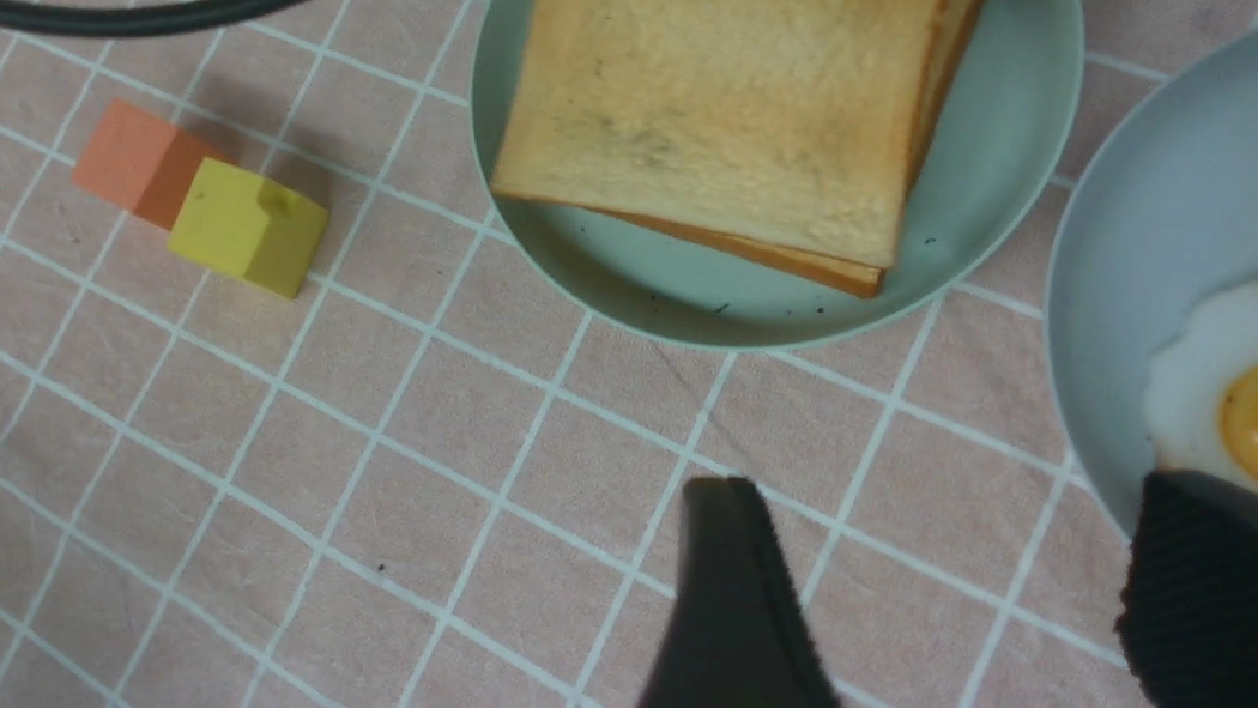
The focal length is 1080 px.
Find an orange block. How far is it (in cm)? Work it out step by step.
Pixel: (137, 167)
Edges: (93, 136), (187, 190)
Size in pixels = √((187 - 93)² + (190 - 136)²) = 108 px
Real size ≈ 4.1 cm
Depth = focal length · real size / size in pixels = 1080 · 4.1 / 108 = 41.0 cm
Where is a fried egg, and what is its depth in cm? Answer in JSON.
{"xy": [1202, 376], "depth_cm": 28.5}
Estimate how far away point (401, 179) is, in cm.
39.2
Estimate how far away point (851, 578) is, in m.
0.309
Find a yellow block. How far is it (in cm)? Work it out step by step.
Pixel: (248, 227)
Edges: (185, 201), (313, 254)
Size in pixels = √((313 - 185)² + (254 - 201)²) = 139 px
Real size ≈ 4.7 cm
Depth = focal length · real size / size in pixels = 1080 · 4.7 / 139 = 36.5 cm
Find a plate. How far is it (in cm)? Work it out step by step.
Pixel: (1159, 224)
Edges: (1063, 220), (1210, 293)
Size in pixels = √((1210 - 1063)² + (293 - 220)²) = 164 px
Real size ≈ 4.4 cm
Depth = focal length · real size / size in pixels = 1080 · 4.4 / 164 = 29.0 cm
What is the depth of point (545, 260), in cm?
34.5
